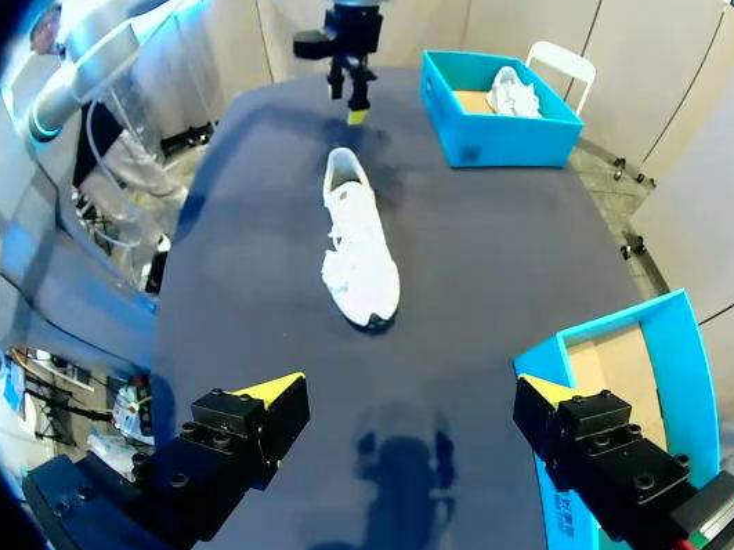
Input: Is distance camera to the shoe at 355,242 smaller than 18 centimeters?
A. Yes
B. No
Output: B.
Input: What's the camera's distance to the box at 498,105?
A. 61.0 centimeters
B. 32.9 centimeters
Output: A.
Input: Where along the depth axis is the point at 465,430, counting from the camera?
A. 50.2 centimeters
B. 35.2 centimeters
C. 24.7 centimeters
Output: B.
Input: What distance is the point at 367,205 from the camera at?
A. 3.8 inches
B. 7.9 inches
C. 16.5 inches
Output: C.
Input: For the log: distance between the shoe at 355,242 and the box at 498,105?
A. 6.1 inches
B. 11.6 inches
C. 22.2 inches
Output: C.
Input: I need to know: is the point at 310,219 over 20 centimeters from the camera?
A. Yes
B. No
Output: A.
